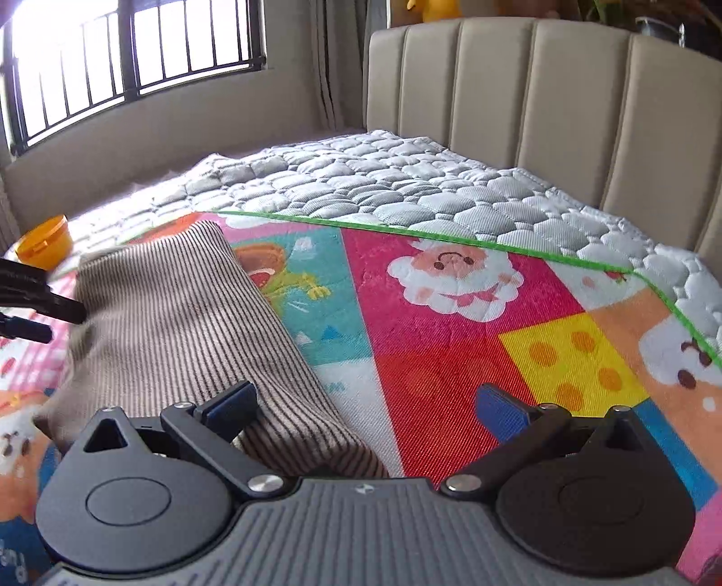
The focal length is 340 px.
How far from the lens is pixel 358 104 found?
59.67 inches

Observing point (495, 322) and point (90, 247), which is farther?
point (90, 247)

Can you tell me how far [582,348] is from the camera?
0.721 feet

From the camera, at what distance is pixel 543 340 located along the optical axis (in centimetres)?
23.0

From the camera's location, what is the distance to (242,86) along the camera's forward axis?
1.278 m

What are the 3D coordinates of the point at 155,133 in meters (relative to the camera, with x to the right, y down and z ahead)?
(-0.961, -0.791, 1.177)

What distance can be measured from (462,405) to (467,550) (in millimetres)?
165

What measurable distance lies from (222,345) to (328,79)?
1675mm

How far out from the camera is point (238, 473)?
5.8cm

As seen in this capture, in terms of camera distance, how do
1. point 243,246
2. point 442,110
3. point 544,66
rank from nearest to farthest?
point 243,246, point 544,66, point 442,110

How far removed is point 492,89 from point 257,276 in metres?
0.570

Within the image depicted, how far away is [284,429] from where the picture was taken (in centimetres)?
12.3

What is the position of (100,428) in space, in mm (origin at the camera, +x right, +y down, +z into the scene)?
(-71, 33, 65)

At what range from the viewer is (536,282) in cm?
28.0

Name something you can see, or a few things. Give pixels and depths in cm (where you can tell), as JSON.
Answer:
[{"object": "garment", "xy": [171, 325], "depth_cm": 18.7}, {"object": "barred window", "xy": [135, 54]}, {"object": "beige padded headboard", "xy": [541, 112], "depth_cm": 46.1}]

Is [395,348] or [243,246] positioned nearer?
[395,348]

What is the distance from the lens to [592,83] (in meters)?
0.354

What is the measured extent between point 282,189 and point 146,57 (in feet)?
4.564
